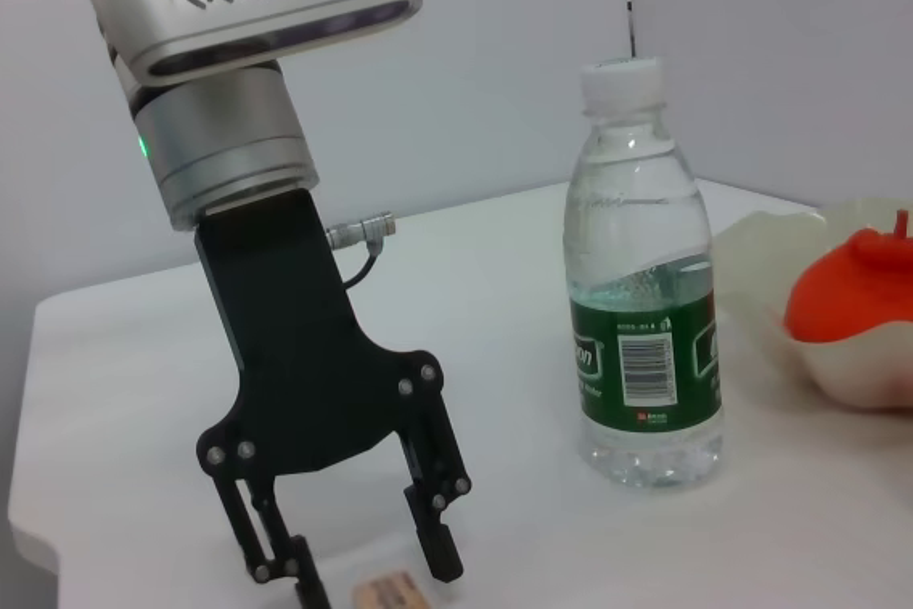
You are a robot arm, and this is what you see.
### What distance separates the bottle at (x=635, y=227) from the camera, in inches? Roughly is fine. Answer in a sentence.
The z-distance from the camera to the bottle at (x=635, y=227) is 15 inches.

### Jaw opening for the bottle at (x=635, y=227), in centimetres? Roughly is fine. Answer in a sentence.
Edge to edge, the bottle at (x=635, y=227) spans 6 centimetres.

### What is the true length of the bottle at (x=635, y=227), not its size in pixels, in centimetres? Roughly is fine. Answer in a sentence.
The longest visible dimension of the bottle at (x=635, y=227) is 18 centimetres.

